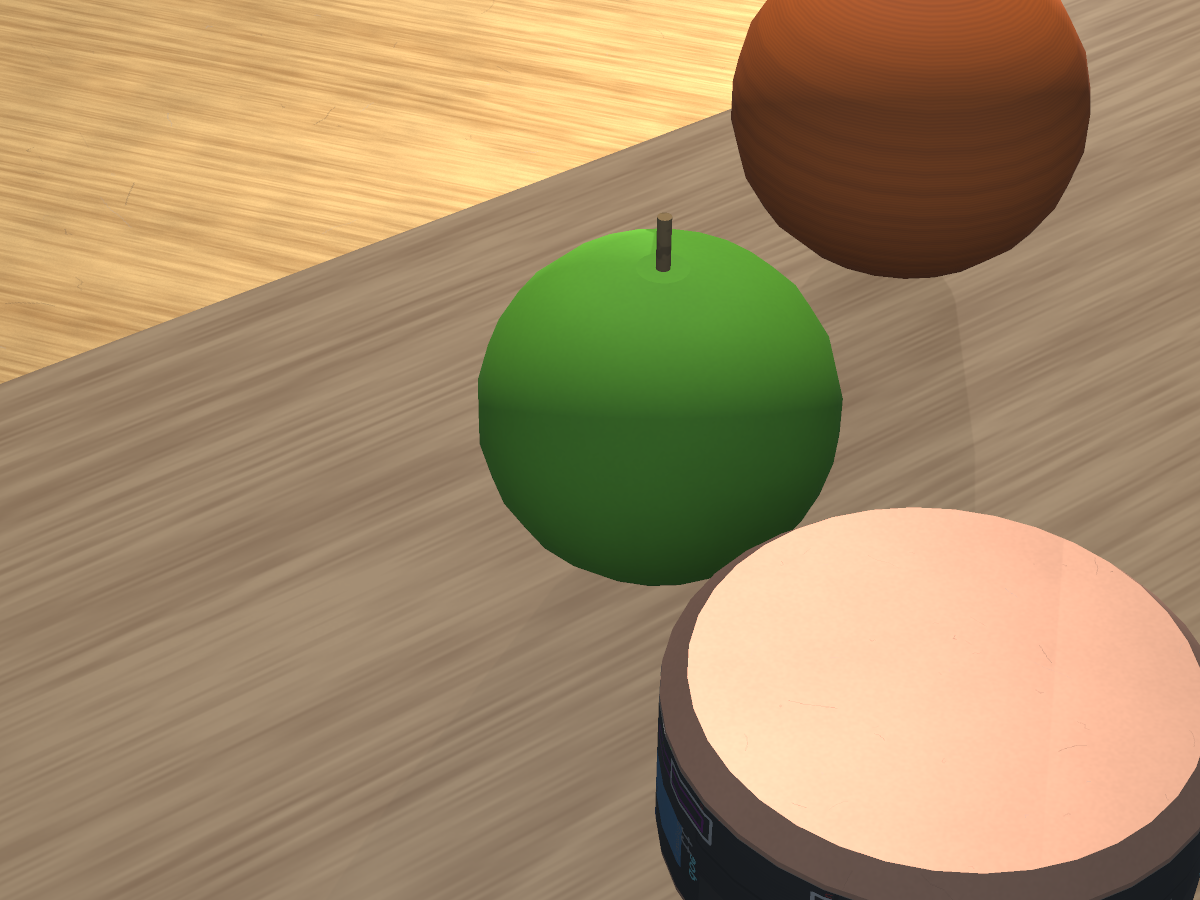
The camera sees the can at <928, 720> at a depth of 33.1 cm.
From where the picture was taken, point <447, 438> is about 43.8 cm away.
The z-distance from the camera to point <1169, 565> is 41.1 cm.
Relative to the camera, point <180, 109> sits at a depth of 120.0 cm.
Point <792, 738> appears at a camera distance of 32.8 cm.
Relative to the camera, point <311, 701> sits at a depth of 38.2 cm.
